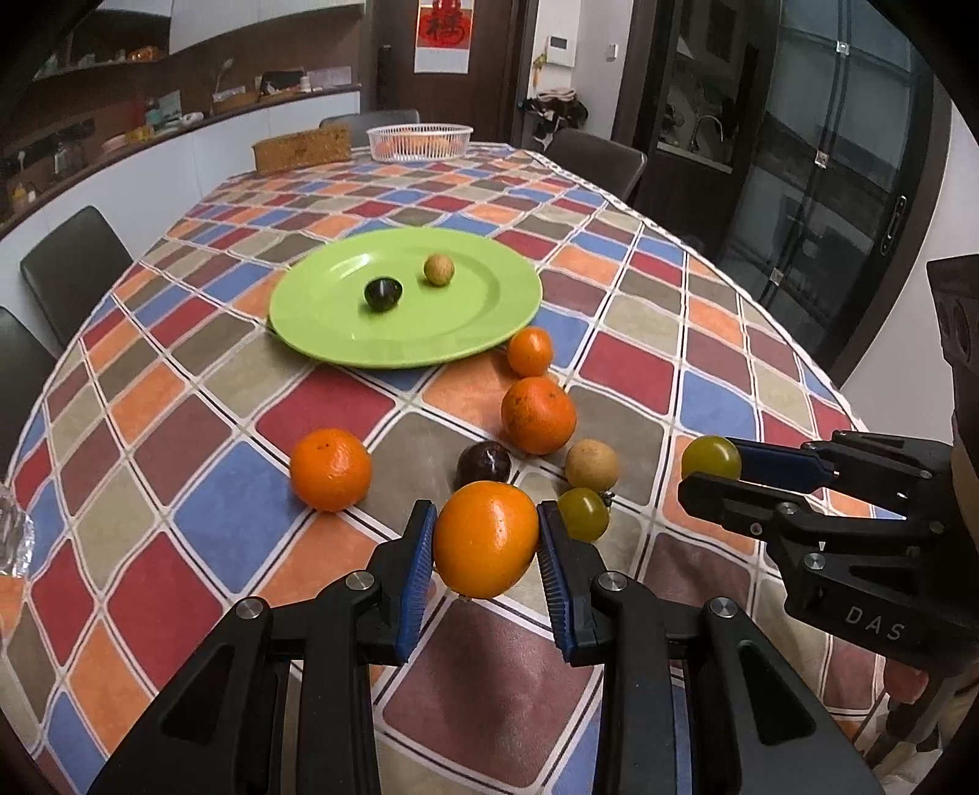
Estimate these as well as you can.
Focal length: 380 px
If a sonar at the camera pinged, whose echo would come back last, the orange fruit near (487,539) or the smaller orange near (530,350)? the smaller orange
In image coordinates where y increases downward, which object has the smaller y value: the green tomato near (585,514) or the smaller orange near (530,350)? the smaller orange
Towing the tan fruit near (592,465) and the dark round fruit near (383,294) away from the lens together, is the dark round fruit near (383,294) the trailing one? no
